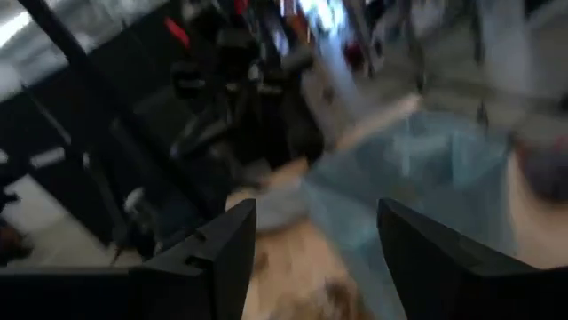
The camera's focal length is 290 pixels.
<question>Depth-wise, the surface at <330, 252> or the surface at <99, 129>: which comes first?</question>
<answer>the surface at <330, 252></answer>
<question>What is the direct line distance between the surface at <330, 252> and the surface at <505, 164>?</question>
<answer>0.39 m</answer>
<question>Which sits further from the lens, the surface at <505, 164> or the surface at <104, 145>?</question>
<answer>the surface at <104, 145></answer>
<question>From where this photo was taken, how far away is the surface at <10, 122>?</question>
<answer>2.33 m</answer>
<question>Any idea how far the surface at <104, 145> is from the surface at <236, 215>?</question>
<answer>2.90 m</answer>
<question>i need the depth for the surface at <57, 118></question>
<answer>2.38 m</answer>
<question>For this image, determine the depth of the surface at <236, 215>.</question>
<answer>0.09 m</answer>
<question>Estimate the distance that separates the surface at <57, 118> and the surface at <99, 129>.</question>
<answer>0.33 m</answer>
